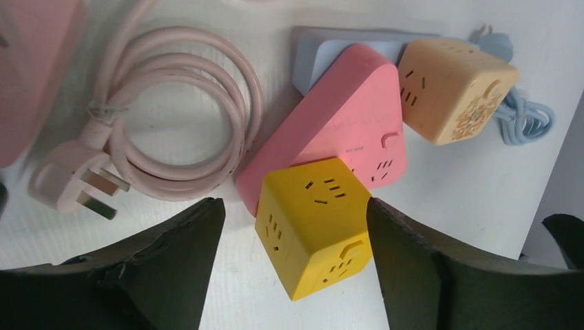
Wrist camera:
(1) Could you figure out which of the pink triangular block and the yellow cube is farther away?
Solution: the pink triangular block
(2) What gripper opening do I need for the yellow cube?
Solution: 74 mm
